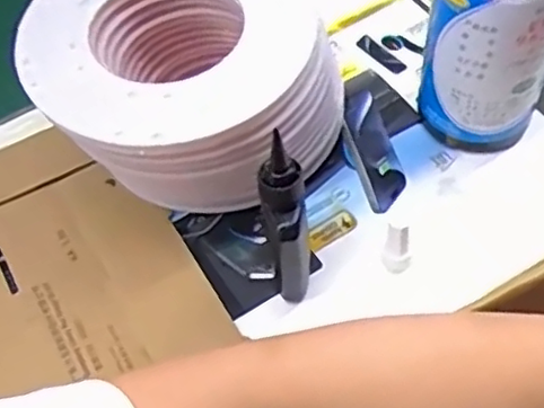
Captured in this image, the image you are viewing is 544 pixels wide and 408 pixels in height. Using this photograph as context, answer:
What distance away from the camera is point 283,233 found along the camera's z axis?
41.2 cm

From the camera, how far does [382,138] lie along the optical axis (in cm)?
56.0

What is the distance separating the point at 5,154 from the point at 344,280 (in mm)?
282

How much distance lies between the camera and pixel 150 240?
519 millimetres

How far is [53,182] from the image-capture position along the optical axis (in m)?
0.55

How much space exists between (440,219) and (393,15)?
20.2 cm

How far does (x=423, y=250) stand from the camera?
1.721ft

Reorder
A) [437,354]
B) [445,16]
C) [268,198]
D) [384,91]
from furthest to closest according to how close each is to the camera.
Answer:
[384,91], [445,16], [268,198], [437,354]

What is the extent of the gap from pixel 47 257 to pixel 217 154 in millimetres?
160

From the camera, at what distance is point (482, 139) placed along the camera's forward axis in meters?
0.52

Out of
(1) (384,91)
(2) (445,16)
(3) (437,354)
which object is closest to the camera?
(3) (437,354)

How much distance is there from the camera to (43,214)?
1.764 feet

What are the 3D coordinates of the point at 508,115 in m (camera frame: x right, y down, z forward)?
(0.167, -0.063, 0.506)

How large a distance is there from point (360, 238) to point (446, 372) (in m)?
0.20

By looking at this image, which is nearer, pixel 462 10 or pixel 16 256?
pixel 462 10

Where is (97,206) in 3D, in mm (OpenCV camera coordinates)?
(-130, 2, 539)

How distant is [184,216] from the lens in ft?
1.73

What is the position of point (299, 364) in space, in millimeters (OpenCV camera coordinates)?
(13, 74, 331)

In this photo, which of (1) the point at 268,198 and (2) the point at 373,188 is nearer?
(1) the point at 268,198

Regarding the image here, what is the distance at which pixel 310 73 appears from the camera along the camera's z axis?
1.509 feet

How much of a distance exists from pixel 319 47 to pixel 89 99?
0.15 m

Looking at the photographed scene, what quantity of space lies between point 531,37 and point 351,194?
16.3 centimetres

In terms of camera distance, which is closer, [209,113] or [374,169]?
[209,113]
